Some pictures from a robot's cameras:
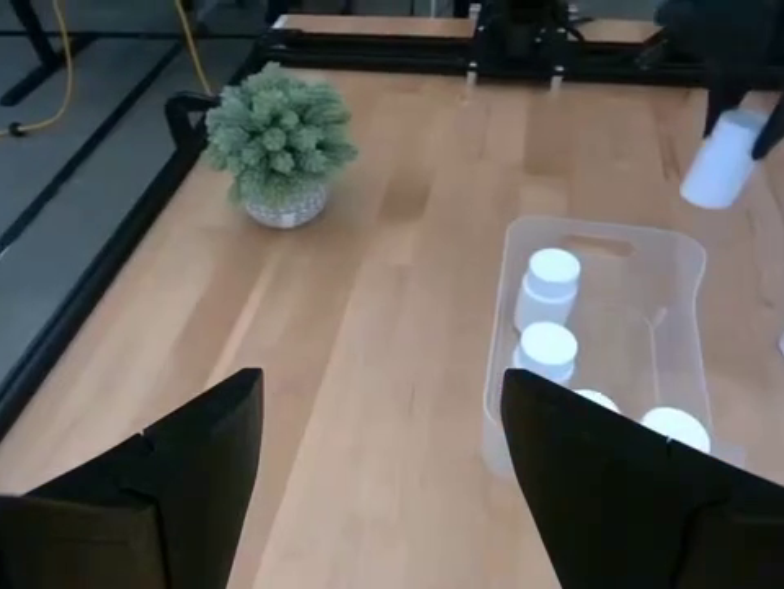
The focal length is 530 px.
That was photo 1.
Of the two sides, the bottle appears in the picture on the right.
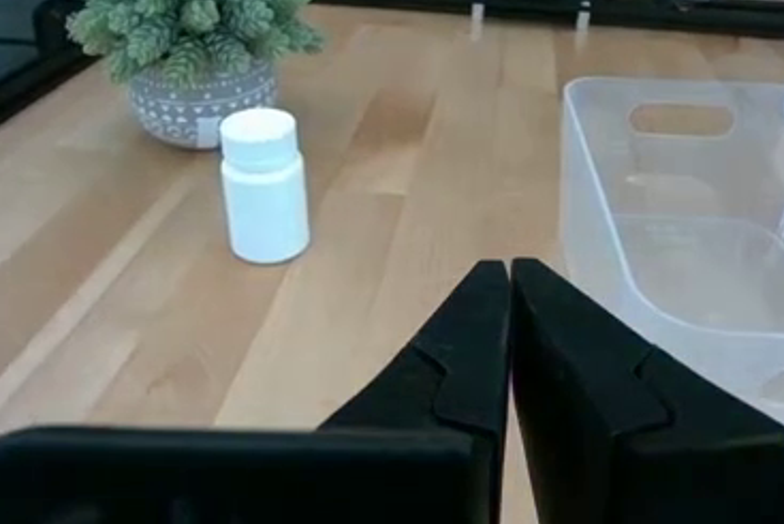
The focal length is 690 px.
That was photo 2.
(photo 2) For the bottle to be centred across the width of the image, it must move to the right.
